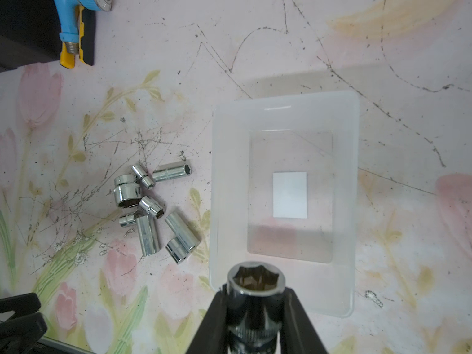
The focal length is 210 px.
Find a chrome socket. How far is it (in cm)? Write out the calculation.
Location: (148, 204)
Endpoints: (141, 198), (161, 215)
Apparent size = sqrt((161 - 141)^2 + (215 - 198)^2) = 26 px
Actual size: about 3.3 cm
Distance from the camera = focal length * actual size / apparent size = 210 * 3.3 / 26 = 26.7 cm
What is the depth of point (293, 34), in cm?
22.4
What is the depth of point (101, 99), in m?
0.306
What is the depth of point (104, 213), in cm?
30.2
